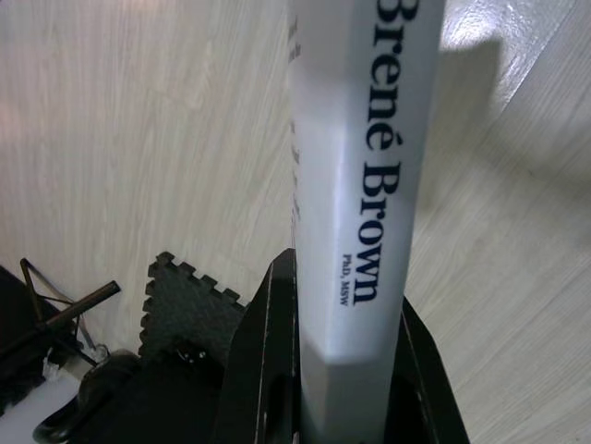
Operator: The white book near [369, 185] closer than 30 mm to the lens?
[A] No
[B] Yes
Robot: [A] No
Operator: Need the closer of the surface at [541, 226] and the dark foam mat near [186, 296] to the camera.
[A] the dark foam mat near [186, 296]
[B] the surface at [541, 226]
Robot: [B] the surface at [541, 226]
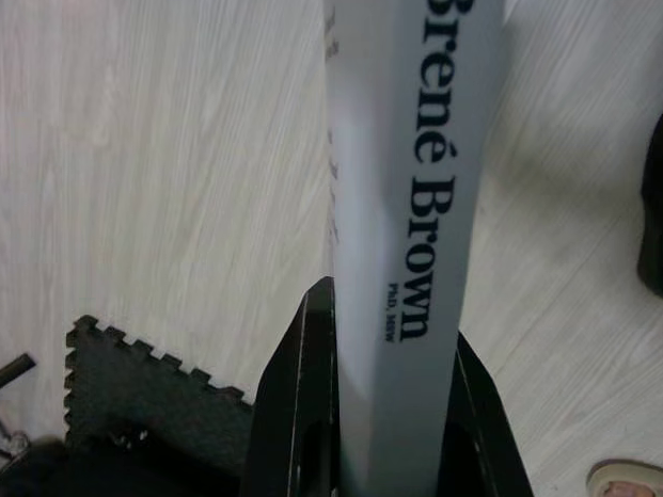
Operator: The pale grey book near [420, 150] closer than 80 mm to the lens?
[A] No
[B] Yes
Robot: [B] Yes
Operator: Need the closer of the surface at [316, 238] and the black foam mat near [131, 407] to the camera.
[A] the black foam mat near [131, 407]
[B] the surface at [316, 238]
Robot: [B] the surface at [316, 238]
